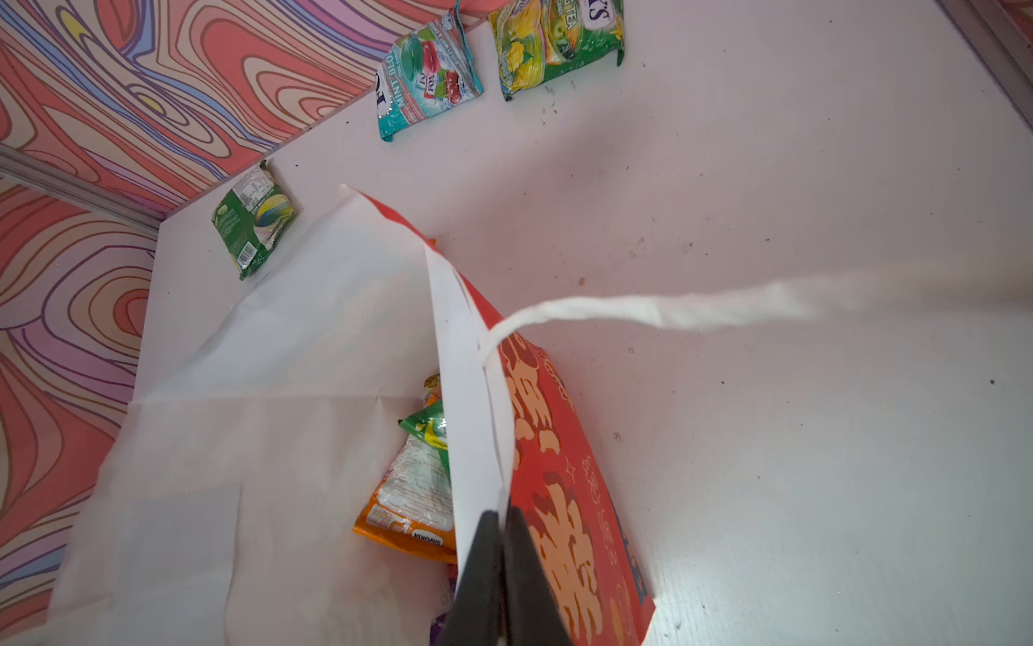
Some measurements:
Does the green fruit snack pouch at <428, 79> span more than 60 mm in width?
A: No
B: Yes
B
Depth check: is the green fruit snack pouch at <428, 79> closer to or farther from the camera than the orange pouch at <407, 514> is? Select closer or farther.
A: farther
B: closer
A
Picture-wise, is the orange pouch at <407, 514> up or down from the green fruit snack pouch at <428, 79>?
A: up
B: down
B
